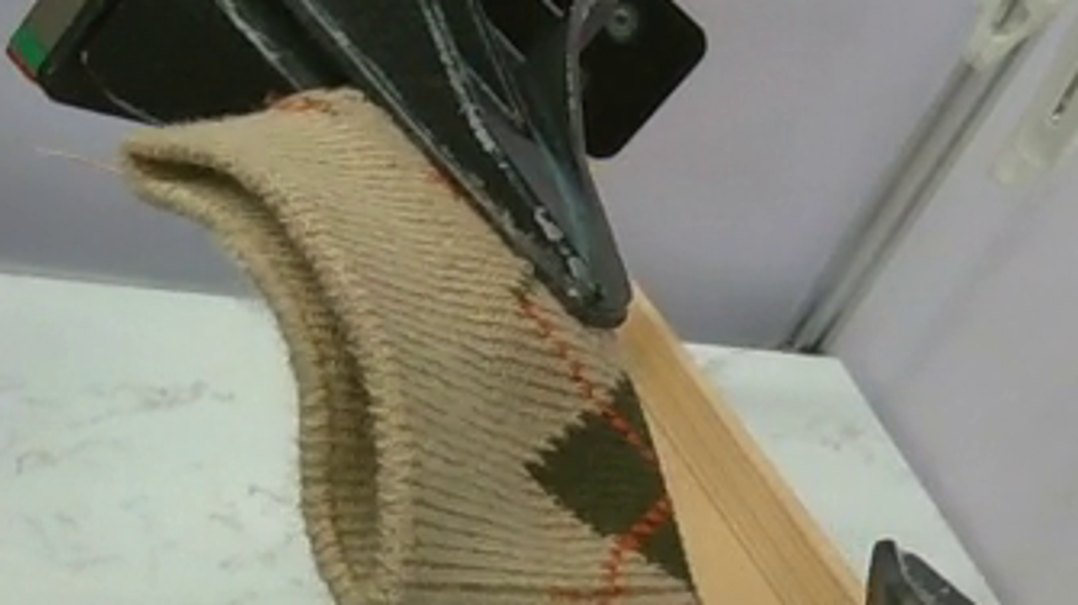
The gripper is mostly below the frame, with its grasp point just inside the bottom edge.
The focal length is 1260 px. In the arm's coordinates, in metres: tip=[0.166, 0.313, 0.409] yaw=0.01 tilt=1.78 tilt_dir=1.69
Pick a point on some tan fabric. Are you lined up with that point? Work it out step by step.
Tan fabric: at (481, 474)
Where the gripper would land, going straight down: (669, 590)
Gap right in the picture ≈ -0.027 m
Gap up in the picture ≈ -0.007 m, after correcting for the viewing angle (in raw pixels, the point is above the landing spot)
Picture right, in the arm's axes = (cos(yaw), sin(yaw)) = (cos(0.01), sin(0.01)) = (1.000, 0.010)
Picture up, in the arm's axes = (-sin(yaw), cos(yaw)) = (-0.010, 1.000)
Move = gap right · picture right + gap up · picture up = -0.027 · (1.000, 0.010) + (-0.007) · (-0.010, 1.000) = (-0.027, -0.007) m
Goal = tip + move = (0.166, 0.313) + (-0.027, -0.007) = (0.139, 0.306) m
Length of the move = √((-0.027)² + (-0.007)²) = 0.028 m
Lined up (within 0.02 m)? 0.028 ≥ 0.02, so no
